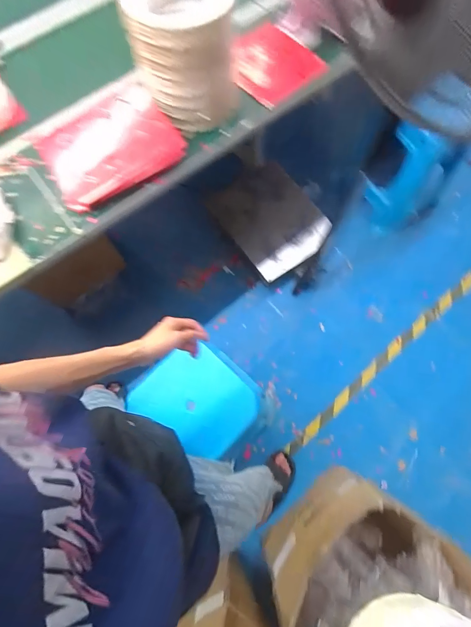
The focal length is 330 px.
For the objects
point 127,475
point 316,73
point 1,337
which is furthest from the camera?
point 1,337

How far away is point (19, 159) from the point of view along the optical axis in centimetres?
78.5

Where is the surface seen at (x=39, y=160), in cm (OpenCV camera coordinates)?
(-47.2, -37.0, 79.0)

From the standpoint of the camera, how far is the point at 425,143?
1169 millimetres

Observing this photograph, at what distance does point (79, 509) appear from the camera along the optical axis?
9.90 inches

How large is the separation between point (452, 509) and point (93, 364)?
51.10 inches

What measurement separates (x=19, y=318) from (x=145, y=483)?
3.537 ft

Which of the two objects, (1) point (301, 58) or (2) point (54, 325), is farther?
(2) point (54, 325)

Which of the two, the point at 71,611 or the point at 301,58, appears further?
the point at 301,58

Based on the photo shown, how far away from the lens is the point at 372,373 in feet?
4.33

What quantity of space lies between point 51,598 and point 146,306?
4.122ft

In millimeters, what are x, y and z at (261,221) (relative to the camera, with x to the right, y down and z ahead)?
(122, -433, 1539)

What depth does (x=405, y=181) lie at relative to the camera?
1301 millimetres

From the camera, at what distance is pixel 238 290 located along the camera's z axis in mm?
1508

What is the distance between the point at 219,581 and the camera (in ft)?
2.87

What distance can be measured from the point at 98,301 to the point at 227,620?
111.7cm

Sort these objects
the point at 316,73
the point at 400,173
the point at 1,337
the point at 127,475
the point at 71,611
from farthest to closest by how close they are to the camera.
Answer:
1. the point at 400,173
2. the point at 1,337
3. the point at 316,73
4. the point at 127,475
5. the point at 71,611

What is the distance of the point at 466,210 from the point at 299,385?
1.09 meters

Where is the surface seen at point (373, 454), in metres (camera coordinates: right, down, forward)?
(0.537, 0.552, 1.279)

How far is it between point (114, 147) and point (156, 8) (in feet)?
1.18

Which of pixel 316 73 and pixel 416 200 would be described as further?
pixel 416 200

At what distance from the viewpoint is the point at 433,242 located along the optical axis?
4.653ft

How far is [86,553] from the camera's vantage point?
0.24 meters
